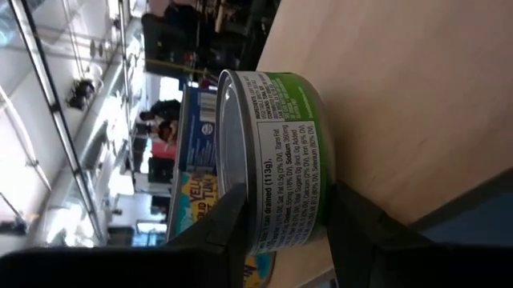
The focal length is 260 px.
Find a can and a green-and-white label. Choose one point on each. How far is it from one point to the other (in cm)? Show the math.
Can: at (273, 138), depth ≈ 9.0 cm
Green-and-white label: at (289, 150), depth ≈ 9.0 cm
Gap in the image plane ≈ 0.7 cm
Depth gap = 9.0 − 9.0 = 0.0 cm
Total distance = √(gap in the image plane² + depth gap²) = √(0.7² + 0.0²) = 0.7 cm
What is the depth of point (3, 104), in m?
2.763
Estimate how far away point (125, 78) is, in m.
4.132
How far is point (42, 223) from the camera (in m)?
3.477
